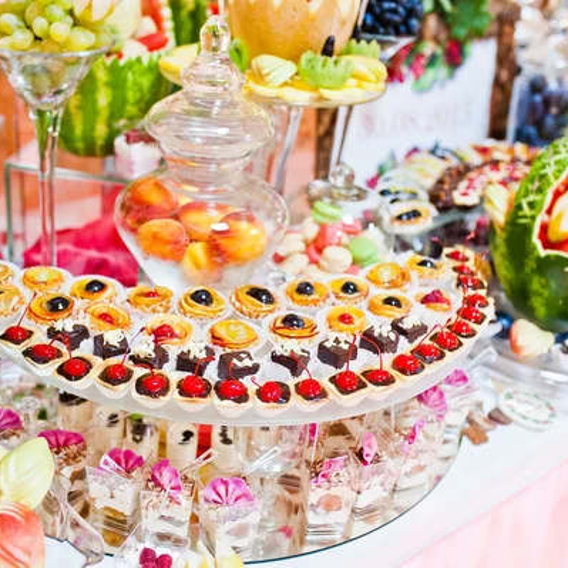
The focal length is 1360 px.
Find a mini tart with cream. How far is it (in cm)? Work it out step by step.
Location: (232, 335)
Edges: (208, 332), (259, 339)
Apparent span = sqrt((259 - 208)^2 + (339 - 332)^2) = 51 px
Actual span ≈ 4.9 cm
Depth = focal length * actual span / apparent span = 1360 * 4.9 / 51 = 130.7 cm
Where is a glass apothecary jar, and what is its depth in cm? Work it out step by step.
Location: (202, 181)
Edges: (194, 284), (219, 19)
Apparent span = sqrt((219 - 194)^2 + (284 - 19)^2) = 266 px
Actual span ≈ 26.8 cm
Depth = focal length * actual span / apparent span = 1360 * 26.8 / 266 = 137.0 cm
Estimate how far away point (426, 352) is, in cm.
127.7
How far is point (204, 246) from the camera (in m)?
1.366
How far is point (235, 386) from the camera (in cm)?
119.9
